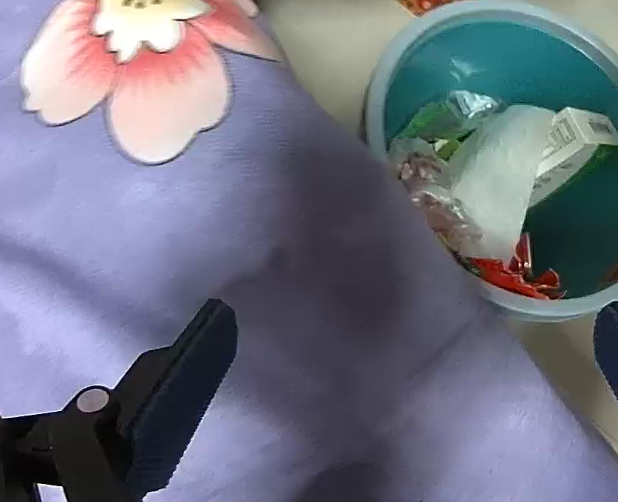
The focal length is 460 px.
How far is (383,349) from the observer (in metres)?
0.167

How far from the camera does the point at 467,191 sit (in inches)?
14.10

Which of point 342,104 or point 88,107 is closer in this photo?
point 88,107

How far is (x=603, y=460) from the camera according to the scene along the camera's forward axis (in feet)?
0.529

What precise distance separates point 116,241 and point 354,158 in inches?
4.18

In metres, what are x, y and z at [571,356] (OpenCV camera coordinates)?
(0.409, 0.185, 0.645)

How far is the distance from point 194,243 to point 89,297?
5.2cm

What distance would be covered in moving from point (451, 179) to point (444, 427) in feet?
0.861

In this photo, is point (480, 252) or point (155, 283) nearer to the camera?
point (155, 283)

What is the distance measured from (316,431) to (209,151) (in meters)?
0.115

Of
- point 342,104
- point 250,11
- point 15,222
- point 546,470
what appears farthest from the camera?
point 342,104

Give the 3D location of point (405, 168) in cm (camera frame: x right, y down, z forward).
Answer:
(8.0, -6.8, 37.4)

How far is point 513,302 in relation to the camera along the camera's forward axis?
23.6cm

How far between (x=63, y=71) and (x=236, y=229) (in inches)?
4.94

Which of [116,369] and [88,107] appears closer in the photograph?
[116,369]

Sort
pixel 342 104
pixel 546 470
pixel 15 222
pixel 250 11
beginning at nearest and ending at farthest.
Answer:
pixel 546 470 → pixel 15 222 → pixel 250 11 → pixel 342 104

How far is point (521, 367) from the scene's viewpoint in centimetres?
17.2

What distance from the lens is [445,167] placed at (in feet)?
1.264

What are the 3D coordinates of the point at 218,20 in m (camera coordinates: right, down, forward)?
(-0.045, -0.100, 0.188)

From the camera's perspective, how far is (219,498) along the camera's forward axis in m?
0.158

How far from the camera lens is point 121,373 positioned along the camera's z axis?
0.552 ft

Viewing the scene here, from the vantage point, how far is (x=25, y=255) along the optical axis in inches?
7.05

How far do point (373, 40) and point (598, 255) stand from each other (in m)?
0.629
